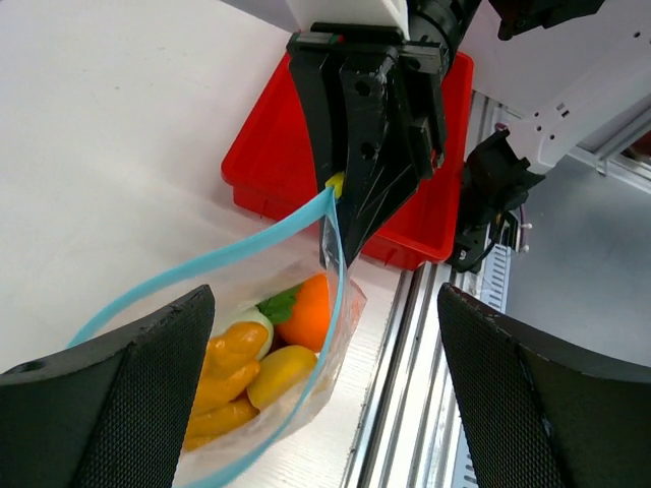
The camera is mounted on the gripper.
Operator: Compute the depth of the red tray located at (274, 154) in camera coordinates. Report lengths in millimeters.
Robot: ~578 mm
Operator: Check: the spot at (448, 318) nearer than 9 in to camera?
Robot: yep
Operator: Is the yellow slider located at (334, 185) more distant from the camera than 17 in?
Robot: nope
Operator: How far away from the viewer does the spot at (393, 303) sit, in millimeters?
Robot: ~516 mm
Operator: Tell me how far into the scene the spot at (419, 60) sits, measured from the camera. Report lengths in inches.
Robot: ~7.0 in
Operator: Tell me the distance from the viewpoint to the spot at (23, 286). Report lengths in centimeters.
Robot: ~41.6 cm
